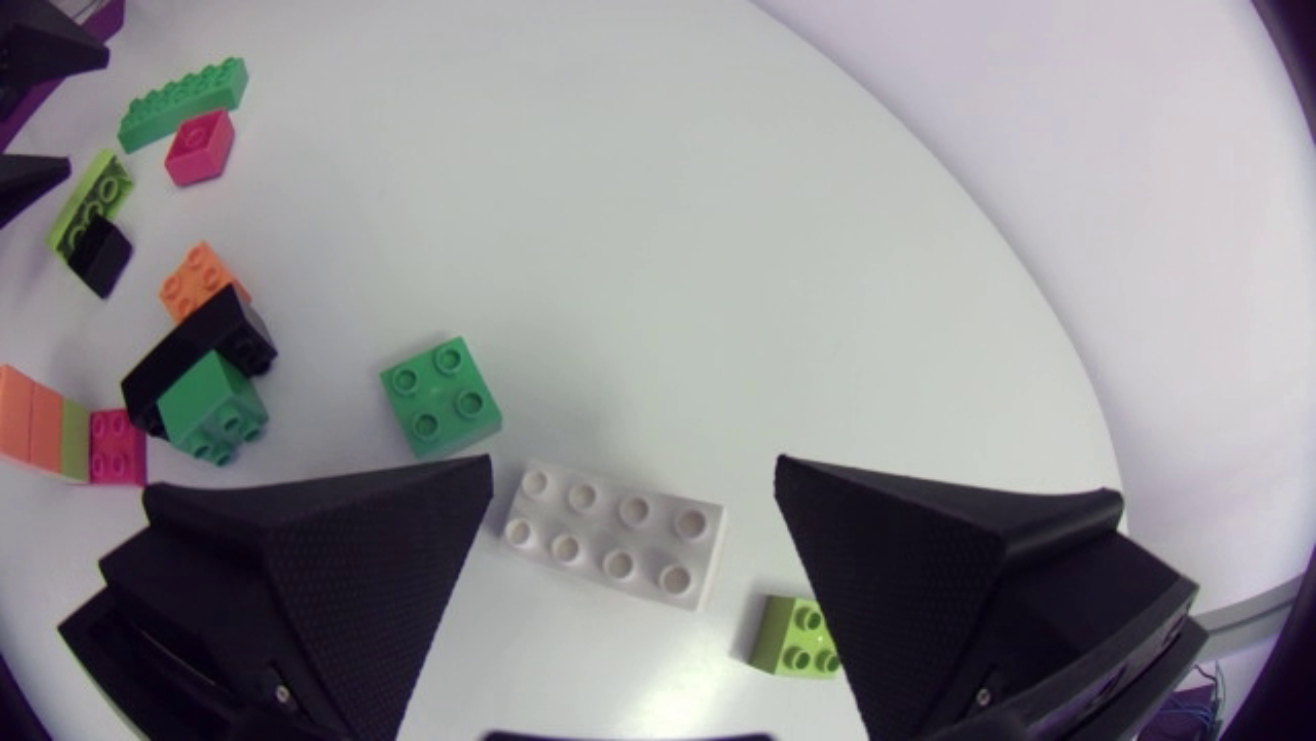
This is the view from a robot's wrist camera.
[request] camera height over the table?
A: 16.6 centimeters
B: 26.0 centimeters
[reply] A: 16.6 centimeters
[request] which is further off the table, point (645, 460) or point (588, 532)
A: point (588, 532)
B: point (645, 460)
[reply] A: point (588, 532)
